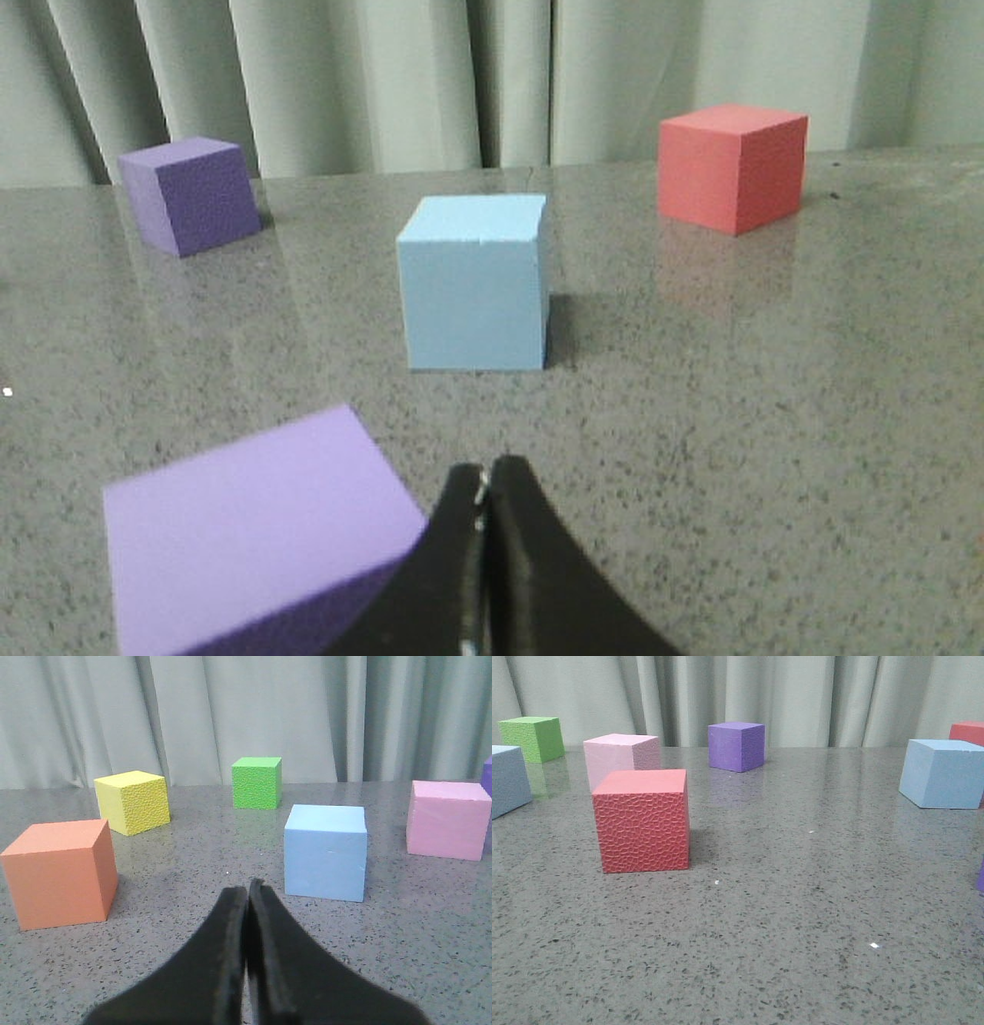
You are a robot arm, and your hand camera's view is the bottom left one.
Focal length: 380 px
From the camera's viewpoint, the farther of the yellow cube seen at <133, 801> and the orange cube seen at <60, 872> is the yellow cube.
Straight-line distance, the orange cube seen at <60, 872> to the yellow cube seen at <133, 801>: 18.2cm.
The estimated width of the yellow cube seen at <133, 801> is 8.4cm.
